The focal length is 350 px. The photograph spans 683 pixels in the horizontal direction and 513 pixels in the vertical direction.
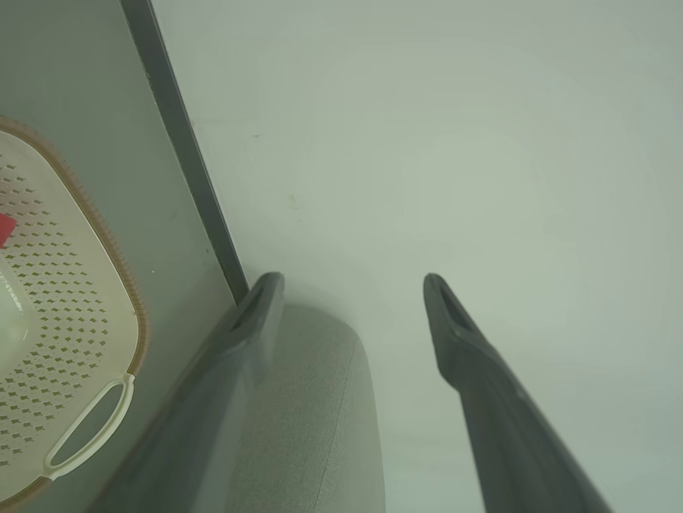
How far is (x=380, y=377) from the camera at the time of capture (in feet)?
2.803

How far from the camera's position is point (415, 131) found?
55.3 cm

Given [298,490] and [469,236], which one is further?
[469,236]

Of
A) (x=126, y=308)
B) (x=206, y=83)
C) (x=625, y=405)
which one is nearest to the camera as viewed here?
(x=126, y=308)

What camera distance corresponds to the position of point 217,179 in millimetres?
645

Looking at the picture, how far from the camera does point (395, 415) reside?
3.050ft

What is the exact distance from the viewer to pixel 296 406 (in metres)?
0.605

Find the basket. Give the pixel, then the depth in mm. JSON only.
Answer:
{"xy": [63, 300], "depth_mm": 383}

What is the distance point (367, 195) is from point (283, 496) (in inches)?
19.15

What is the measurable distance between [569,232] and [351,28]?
46.8cm

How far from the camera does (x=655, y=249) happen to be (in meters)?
0.540

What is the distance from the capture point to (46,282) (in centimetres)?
36.9

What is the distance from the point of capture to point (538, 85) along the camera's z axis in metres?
0.491

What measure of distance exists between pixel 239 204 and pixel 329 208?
0.573ft

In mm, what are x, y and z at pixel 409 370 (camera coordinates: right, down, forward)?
(169, 282, 836)

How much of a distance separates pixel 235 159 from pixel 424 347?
563 mm

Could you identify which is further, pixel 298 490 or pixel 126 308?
pixel 298 490

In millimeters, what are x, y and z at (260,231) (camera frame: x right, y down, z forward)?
(-160, -50, 691)
